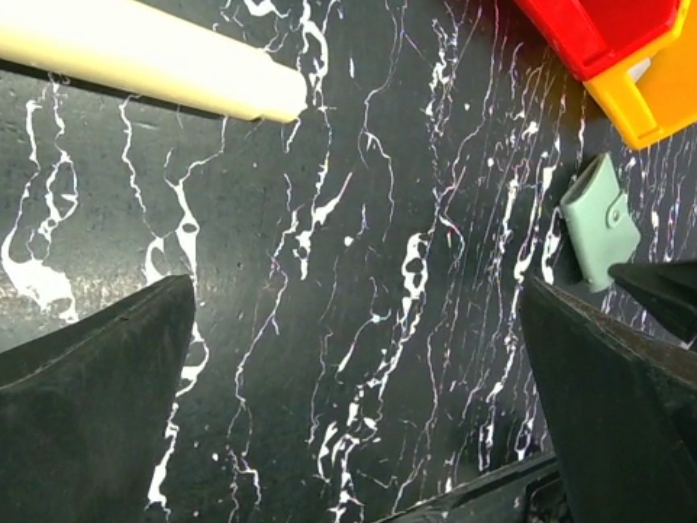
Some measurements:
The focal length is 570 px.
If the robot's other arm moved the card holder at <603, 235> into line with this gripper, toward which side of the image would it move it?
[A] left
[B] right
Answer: [A]
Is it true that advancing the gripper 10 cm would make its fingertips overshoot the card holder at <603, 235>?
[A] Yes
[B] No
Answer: [B]
